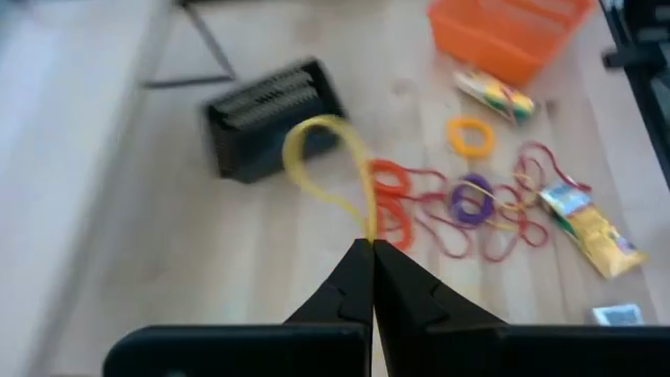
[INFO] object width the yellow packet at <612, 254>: 1.3 inches.
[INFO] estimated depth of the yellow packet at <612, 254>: 11.7 inches.
